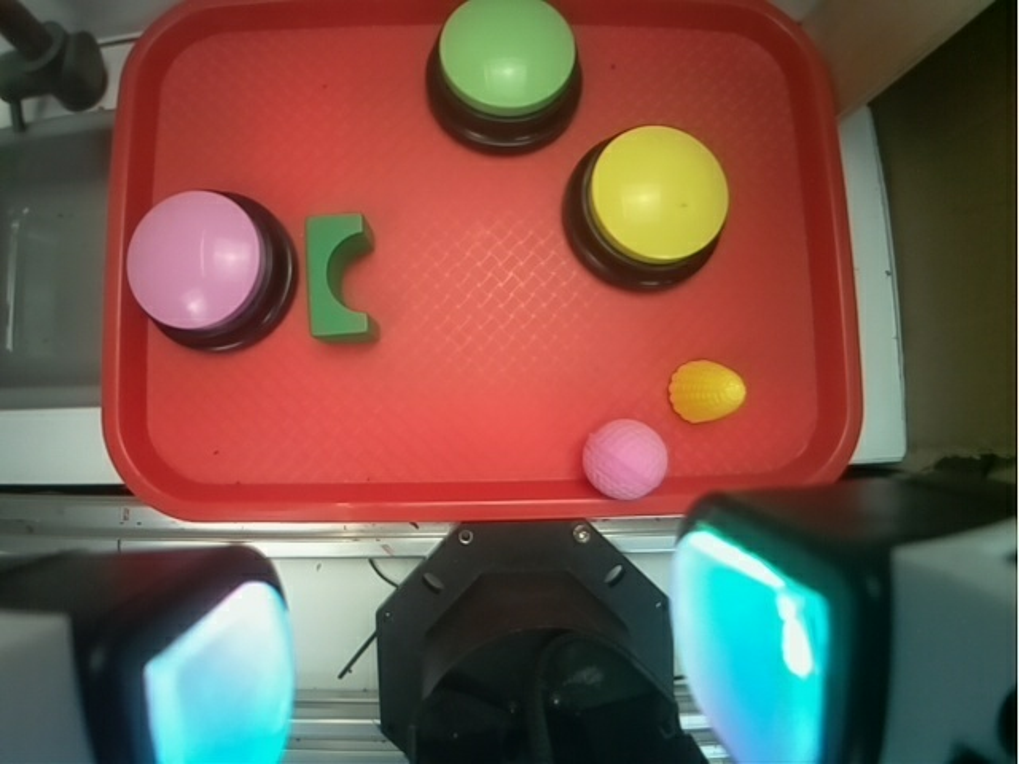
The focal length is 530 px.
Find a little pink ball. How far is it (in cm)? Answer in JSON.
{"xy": [626, 460], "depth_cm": 24.7}
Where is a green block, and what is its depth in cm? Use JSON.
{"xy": [338, 280], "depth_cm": 27.3}
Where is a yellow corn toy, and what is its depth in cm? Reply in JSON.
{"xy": [706, 390], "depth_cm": 25.4}
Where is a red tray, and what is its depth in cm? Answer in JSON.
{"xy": [478, 463], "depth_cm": 28.3}
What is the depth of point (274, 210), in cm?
29.0
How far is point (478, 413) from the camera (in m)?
0.284
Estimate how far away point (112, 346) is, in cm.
27.4
